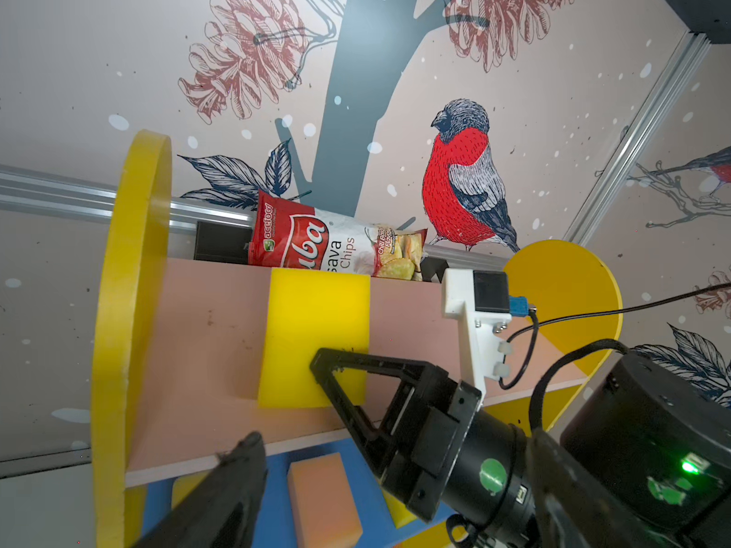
Which way is the orange sponge at (321, 497) from the gripper, left or right?
a: left b: right
a
Is the gripper going to be short of the orange sponge at (321, 497) even after moving 0.35 m in the direction it points?
a: No b: Yes
a
Estimate the distance between the fingertips and the yellow sponge at (318, 303).
a: 0.144 m b: 0.080 m c: 0.044 m
a
